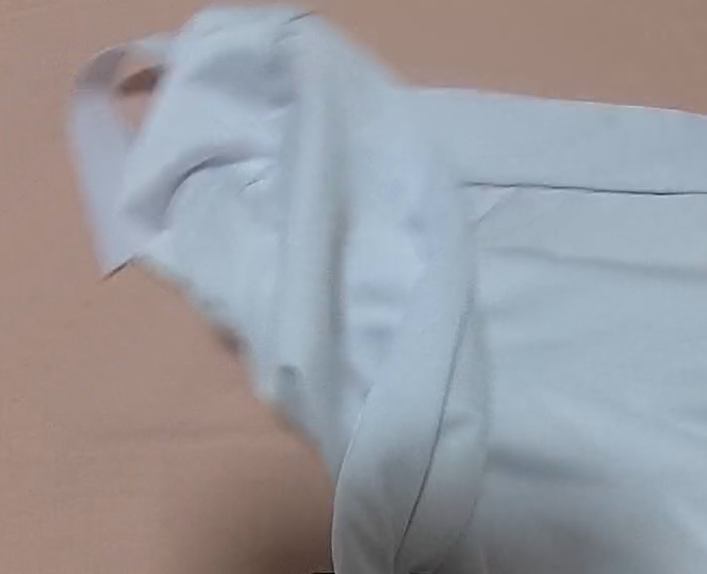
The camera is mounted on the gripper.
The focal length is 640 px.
[request] Are the camera and the point at (172,358) separated by more than 9 cm?
[reply] Yes.
[request] What's the as-the-crow-flies distance from the point at (680,295) to the point at (482,254)?
[reply] Approximately 5.5 cm.
[request] Less than 9 cm from the camera: is that where the point at (680,263) is?
[reply] No.
[request] Nearer to camera: the point at (559,215), or the point at (197,465)?
[reply] The point at (197,465).
